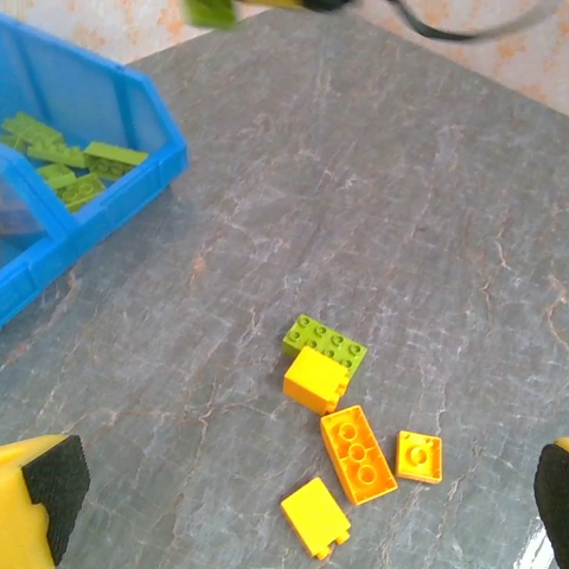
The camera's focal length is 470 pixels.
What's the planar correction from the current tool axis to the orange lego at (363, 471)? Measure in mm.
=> right: 37 and down: 188
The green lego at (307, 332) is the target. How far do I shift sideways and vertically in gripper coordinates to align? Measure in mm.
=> left: 4 and down: 133
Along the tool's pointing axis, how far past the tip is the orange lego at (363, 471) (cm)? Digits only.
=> 16.9
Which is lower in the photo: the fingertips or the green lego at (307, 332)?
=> the fingertips
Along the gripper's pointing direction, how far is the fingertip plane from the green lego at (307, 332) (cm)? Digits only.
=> 26.4
